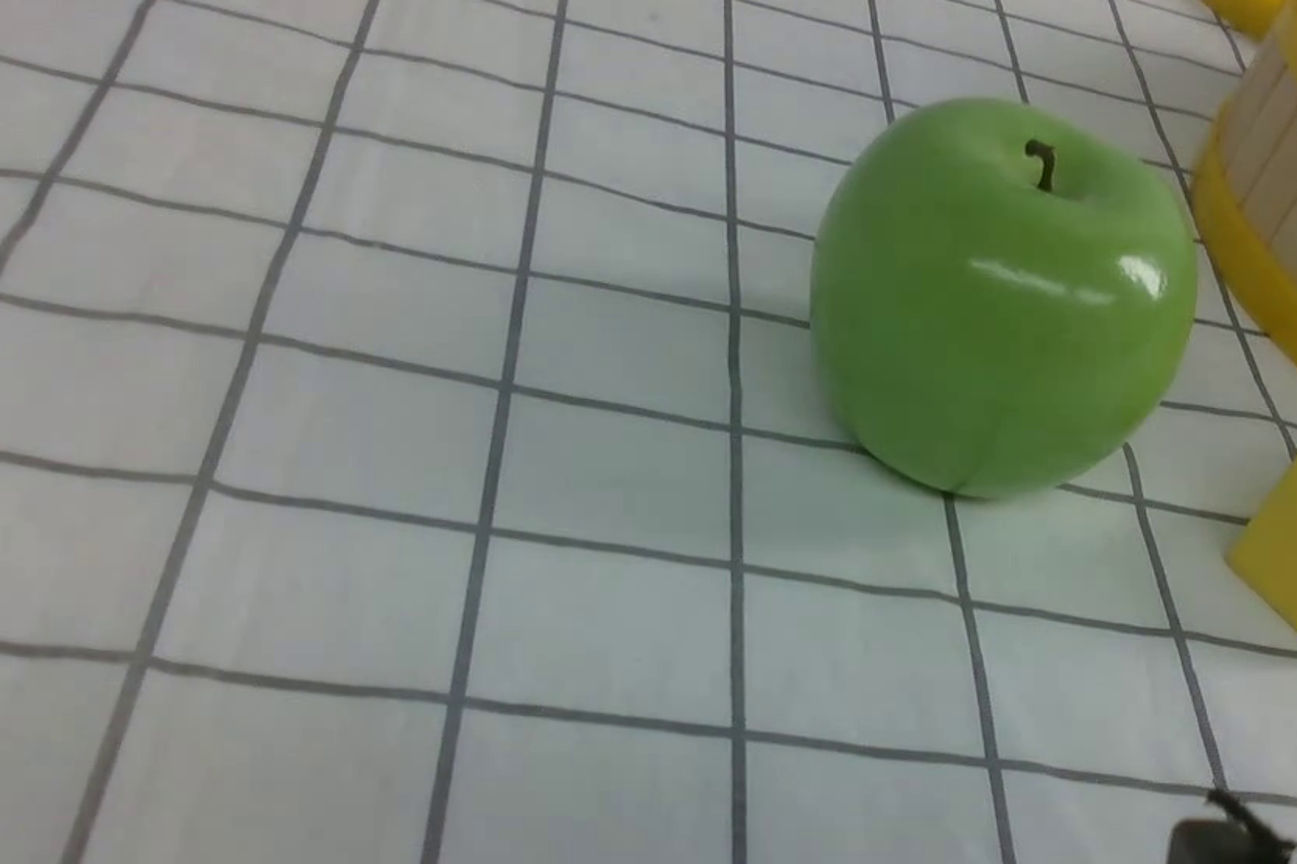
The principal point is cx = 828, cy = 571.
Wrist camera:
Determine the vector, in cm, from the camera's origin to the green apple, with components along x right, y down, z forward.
(3.2, -5.1, 26.4)
